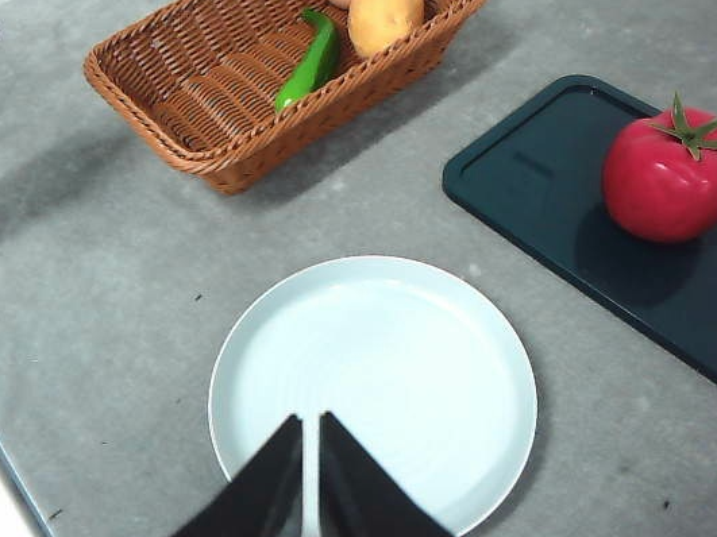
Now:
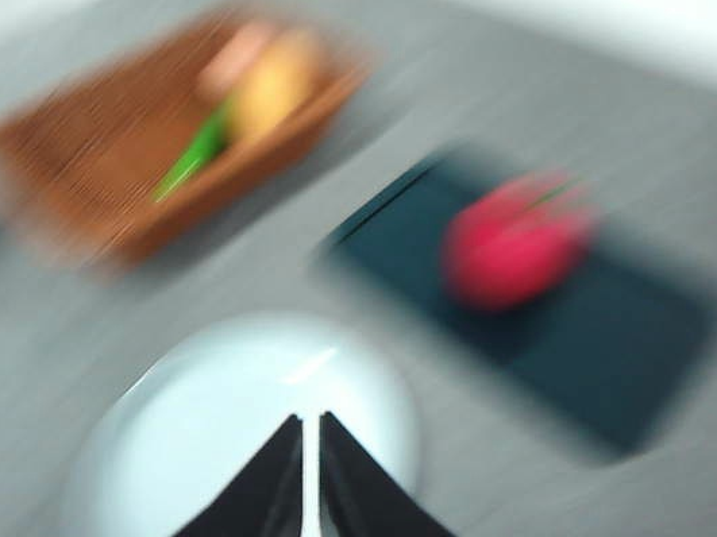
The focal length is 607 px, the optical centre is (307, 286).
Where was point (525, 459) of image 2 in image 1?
[664, 420]
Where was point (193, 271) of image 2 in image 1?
[301, 200]
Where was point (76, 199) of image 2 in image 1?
[183, 120]
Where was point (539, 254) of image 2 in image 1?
[702, 192]
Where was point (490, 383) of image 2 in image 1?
[627, 335]
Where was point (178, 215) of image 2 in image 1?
[288, 139]
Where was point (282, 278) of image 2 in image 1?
[395, 210]
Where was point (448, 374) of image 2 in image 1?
[578, 322]
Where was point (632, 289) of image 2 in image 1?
out of view
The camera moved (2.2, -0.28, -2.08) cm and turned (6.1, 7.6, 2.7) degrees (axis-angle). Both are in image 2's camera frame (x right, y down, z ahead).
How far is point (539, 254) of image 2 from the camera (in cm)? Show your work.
In image 1: (702, 192)
Lens distortion: small
Corrected for the turn = (702, 192) rotated by (-6.1, -7.6, -2.7) degrees = (589, 247)
Shift in x = 589 - 539 = 50 px
Pixels from centre = 589 - 307 = 282 px
Depth = (focal length * move right - pixels from centre * move ahead) / shift = (607 * 2.2 - 282 * (-2.08)) / 50 = (1335.4 - (-586.56)) / 50 = 1921.96 / 50 = 38.4 cm
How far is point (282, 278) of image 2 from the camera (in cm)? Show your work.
In image 1: (395, 210)
Lens distortion: small
Corrected for the turn = (395, 210) rotated by (-6.1, -7.6, -2.7) degrees = (311, 273)
Shift in x = 311 - 282 = 29 px
Pixels from centre = 311 - 307 = 4 px
Depth = (focal length * move right - pixels from centre * move ahead) / shift = (607 * 2.2 - 4 * (-2.08)) / 29 = (1335.4 - (-8.32)) / 29 = 1343.72 / 29 = 46.3 cm
